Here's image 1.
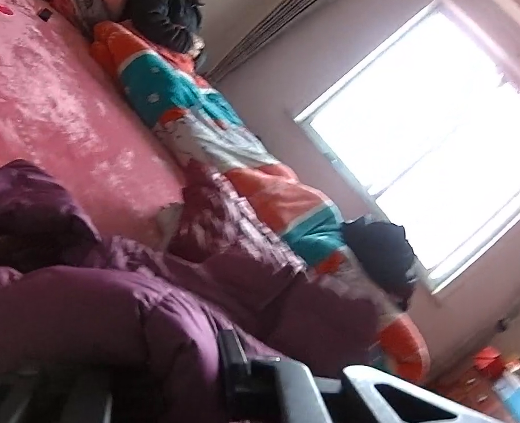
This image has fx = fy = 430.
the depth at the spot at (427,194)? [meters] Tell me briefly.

2.31 meters.

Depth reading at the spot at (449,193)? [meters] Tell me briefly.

It's roughly 2.27 meters from the lens.

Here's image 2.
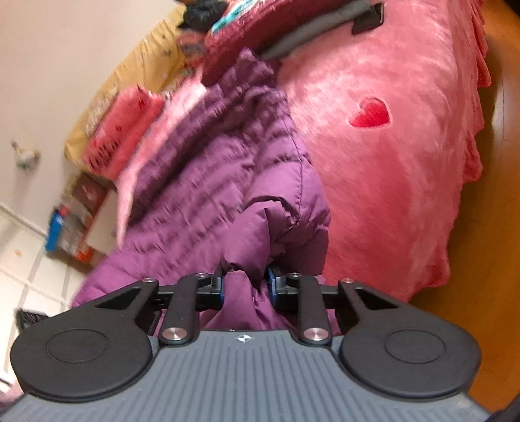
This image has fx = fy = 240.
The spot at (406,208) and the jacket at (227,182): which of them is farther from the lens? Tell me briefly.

The jacket at (227,182) is more distant.

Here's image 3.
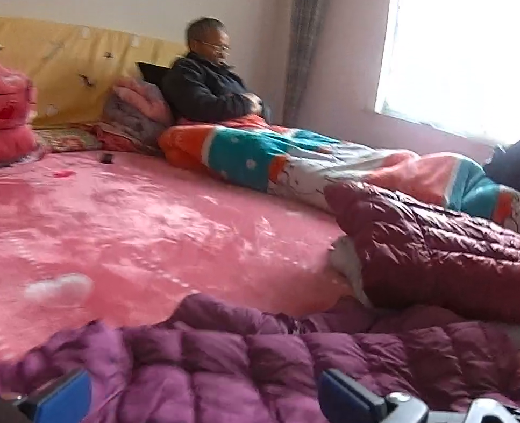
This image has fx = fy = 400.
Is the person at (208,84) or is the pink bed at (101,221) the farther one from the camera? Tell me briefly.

The person, it's more distant.

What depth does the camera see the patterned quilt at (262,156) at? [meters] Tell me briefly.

Somewhere near 1.05 meters.

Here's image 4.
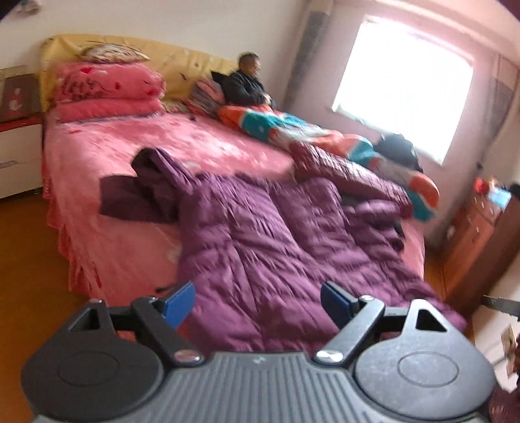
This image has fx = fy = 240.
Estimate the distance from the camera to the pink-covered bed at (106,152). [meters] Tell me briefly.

Maybe 0.64 meters.

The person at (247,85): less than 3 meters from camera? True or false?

True.

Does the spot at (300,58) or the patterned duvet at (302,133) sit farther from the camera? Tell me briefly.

The spot at (300,58) is the farther one.

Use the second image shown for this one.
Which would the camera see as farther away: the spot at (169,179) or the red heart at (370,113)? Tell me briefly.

Probably the spot at (169,179).

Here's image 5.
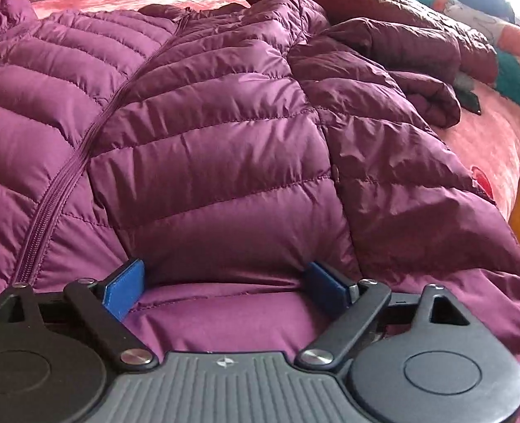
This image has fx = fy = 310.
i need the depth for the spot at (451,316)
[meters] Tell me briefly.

0.07 meters or so.

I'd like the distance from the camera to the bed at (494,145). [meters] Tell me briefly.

Roughly 0.30 meters from the viewpoint.

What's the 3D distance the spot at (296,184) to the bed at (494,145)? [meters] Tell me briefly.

It's about 0.32 meters.

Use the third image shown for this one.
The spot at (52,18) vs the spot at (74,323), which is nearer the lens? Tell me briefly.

The spot at (74,323) is in front.

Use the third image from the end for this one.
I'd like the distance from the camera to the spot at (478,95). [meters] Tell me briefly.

Depth: 1.98 meters.

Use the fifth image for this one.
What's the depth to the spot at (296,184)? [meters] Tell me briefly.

0.16 meters or so.

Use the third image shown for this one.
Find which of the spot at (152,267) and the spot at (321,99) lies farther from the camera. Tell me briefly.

The spot at (321,99) is farther.

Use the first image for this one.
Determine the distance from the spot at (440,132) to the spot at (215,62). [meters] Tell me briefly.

~1.44 meters

